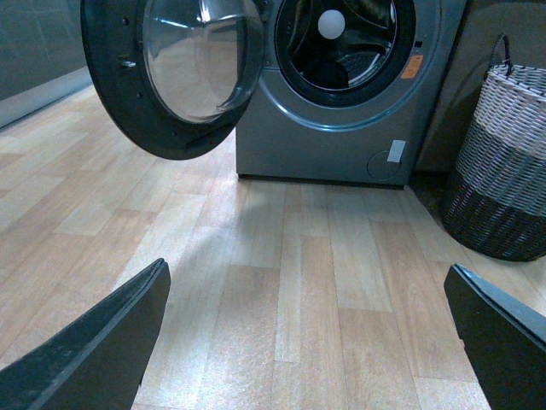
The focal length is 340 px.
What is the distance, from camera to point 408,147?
1074 millimetres

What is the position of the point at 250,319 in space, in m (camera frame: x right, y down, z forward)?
(-0.047, 0.232, 0.727)

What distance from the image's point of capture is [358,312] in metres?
0.762

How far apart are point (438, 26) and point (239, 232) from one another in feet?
2.485

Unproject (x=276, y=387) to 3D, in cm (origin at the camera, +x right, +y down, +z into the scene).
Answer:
(0.8, 31.5, 60.3)

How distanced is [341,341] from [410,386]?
146mm

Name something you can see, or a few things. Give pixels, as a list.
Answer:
- washing machine (333, 149)

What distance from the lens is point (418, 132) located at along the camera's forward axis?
3.428 feet

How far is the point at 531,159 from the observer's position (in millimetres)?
785

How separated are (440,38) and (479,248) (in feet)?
1.911

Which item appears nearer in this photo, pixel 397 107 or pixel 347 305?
pixel 347 305

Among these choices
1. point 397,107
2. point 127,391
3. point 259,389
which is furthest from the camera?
point 397,107

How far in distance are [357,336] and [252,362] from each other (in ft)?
0.734

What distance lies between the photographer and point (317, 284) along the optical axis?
0.826 m

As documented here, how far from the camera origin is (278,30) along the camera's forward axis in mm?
900

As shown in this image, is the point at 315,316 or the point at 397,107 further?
the point at 397,107

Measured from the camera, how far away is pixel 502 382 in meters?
0.081

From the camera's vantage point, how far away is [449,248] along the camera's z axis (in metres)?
0.983
